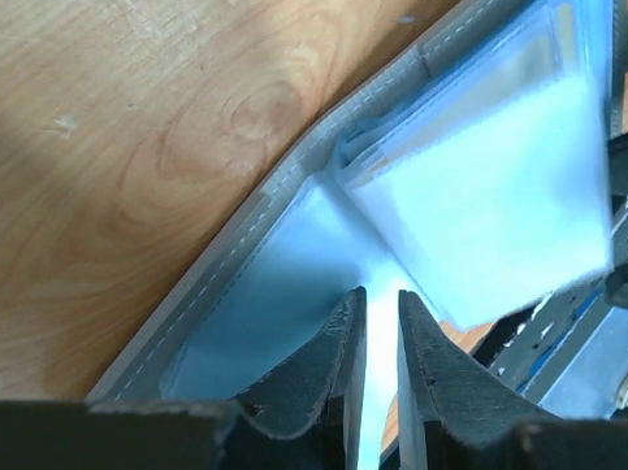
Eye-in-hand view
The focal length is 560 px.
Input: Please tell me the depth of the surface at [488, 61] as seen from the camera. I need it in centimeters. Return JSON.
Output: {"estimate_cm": 11.5}
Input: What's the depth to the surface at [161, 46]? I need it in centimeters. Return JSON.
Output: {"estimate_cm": 8.9}
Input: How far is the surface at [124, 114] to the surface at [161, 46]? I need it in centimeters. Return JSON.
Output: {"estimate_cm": 1.2}
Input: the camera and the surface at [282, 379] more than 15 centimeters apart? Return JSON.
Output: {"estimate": false}
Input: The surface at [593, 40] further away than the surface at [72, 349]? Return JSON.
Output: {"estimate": true}
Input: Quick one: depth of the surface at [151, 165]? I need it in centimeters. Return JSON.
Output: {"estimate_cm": 9.7}
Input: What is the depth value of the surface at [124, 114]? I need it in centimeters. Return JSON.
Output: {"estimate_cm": 9.0}
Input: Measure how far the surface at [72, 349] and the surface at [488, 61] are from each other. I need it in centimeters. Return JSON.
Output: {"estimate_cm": 9.8}
